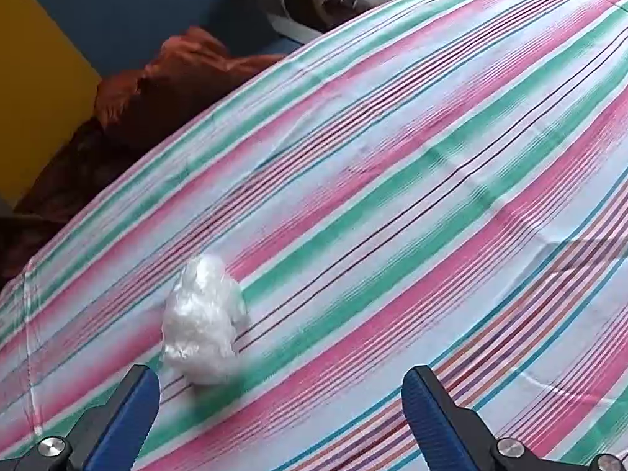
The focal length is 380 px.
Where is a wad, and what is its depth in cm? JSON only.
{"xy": [203, 327], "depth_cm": 19.3}
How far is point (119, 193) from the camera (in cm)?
33.8
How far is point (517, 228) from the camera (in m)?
0.177
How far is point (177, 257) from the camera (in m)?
0.266
